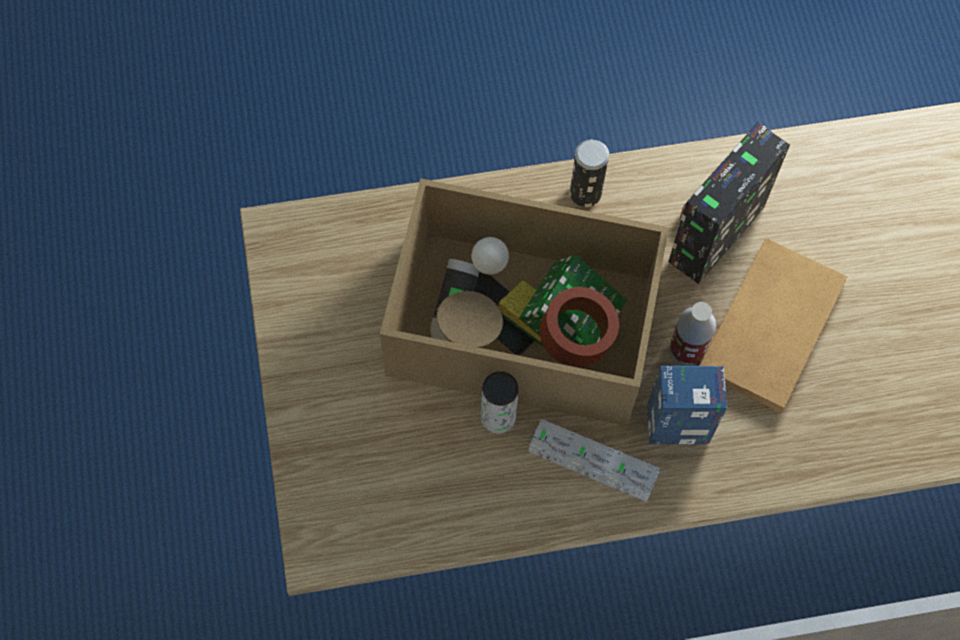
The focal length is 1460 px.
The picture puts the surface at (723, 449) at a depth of 222cm.
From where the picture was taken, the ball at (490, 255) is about 220cm away.
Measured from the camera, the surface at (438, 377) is 222cm away.
